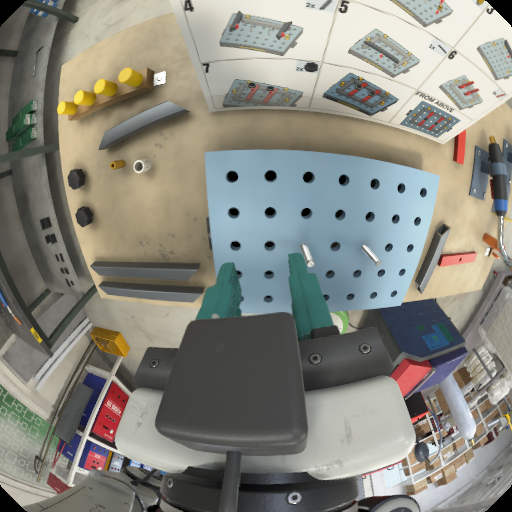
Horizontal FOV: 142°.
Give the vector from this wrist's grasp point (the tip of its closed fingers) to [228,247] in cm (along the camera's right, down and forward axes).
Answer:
(-4.6, -2.6, 14.5)

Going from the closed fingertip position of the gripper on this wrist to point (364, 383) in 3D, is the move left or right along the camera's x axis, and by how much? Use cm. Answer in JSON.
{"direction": "right", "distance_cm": 2.7}

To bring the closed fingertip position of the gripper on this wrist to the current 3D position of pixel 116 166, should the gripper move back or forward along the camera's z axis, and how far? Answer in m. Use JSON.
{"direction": "forward", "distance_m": 0.105}

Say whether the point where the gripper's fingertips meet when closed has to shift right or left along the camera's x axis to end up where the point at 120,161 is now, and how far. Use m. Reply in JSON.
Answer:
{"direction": "left", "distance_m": 0.234}

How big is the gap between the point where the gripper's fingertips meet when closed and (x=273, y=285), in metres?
0.181

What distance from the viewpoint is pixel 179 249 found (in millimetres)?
363

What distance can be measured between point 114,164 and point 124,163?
2.6cm

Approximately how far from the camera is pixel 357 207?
0.266 meters

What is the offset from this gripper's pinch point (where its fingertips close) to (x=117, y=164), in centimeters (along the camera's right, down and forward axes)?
(-23.3, -16.3, 10.6)

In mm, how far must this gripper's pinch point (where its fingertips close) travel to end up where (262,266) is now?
159

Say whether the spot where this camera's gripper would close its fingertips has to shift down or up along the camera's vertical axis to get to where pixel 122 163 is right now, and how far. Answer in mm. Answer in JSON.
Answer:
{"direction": "up", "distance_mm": 170}

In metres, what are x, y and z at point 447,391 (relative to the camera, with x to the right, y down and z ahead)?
(2.357, 1.668, 1.353)

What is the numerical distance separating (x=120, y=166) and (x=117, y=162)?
11 mm

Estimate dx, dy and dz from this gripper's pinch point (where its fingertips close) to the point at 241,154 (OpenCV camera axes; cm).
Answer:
(-2.4, -14.1, 8.2)

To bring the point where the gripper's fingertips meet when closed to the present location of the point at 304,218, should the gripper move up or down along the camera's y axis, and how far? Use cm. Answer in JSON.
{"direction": "up", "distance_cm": 6.5}

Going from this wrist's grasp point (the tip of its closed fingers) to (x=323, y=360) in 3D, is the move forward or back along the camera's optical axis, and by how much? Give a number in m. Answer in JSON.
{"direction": "back", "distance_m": 0.098}

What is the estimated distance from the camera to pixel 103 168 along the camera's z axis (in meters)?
0.287

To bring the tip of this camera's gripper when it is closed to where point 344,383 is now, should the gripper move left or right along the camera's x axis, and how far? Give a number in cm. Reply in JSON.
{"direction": "right", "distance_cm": 2.1}

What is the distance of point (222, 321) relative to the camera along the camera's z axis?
55 millimetres
